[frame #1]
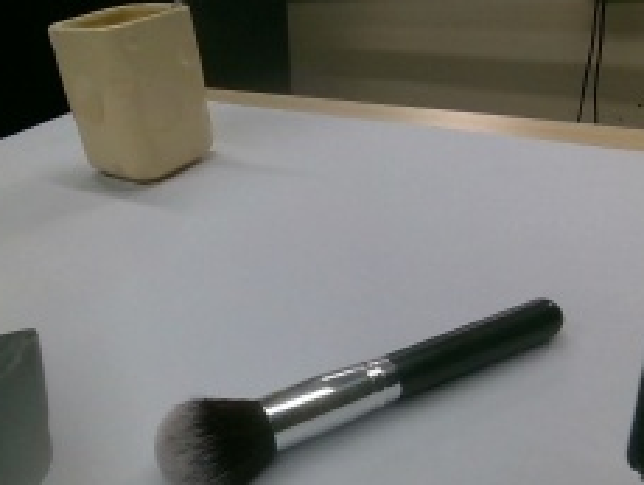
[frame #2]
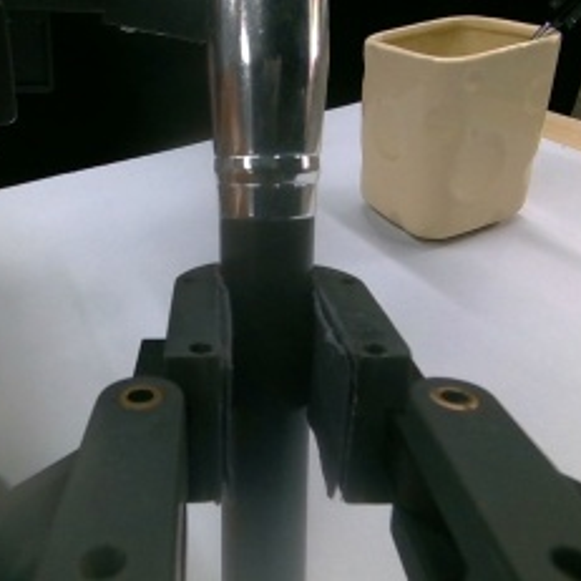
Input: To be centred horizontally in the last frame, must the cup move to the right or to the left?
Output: left
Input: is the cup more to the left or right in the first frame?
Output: left
